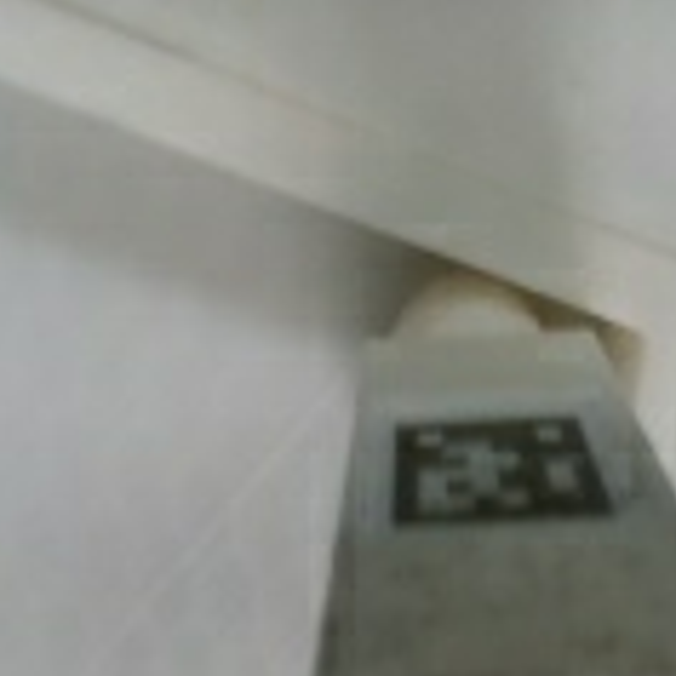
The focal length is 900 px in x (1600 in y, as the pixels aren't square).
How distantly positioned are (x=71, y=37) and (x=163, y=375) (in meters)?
0.04

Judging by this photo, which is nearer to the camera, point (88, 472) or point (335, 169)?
point (335, 169)

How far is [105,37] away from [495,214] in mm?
51

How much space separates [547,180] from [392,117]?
21 millimetres

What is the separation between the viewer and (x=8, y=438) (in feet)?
0.50

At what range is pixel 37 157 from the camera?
5.83 inches

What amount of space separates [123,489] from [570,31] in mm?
82

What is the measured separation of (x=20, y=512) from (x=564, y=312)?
3.53 inches

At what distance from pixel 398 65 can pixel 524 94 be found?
0.054 feet

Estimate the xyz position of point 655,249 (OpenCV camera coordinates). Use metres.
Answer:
(0.042, -0.007, 0.117)

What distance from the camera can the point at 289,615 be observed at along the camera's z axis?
0.498 ft

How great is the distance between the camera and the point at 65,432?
152mm

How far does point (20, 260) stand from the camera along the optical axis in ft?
0.49

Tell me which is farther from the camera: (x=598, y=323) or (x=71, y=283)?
(x=71, y=283)

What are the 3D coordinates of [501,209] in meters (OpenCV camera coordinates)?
(0.021, -0.010, 0.118)

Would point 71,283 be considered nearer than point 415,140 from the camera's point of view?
No

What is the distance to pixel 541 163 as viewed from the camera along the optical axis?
4.62 inches

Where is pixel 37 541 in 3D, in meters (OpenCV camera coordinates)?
(-0.048, 0.019, 0.154)

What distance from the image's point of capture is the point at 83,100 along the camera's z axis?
0.397 ft

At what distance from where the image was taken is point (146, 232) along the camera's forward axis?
0.485 feet

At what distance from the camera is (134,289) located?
149mm
